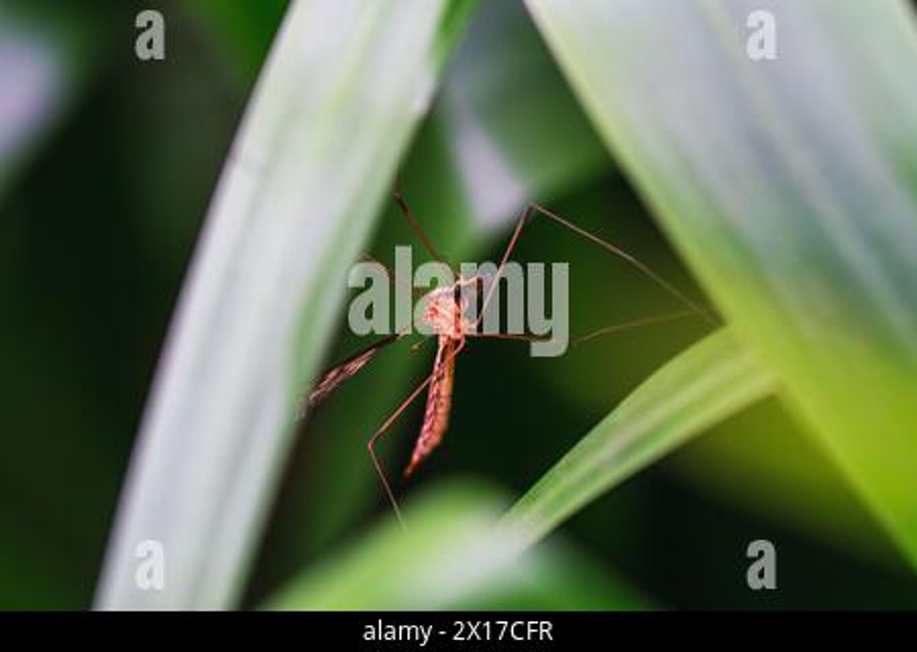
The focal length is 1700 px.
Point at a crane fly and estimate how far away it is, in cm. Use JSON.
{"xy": [459, 333], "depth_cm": 20.1}
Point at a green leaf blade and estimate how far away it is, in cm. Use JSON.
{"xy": [644, 430], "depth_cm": 16.7}
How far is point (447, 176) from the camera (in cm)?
19.3
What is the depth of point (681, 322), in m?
0.20
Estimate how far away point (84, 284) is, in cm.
21.2
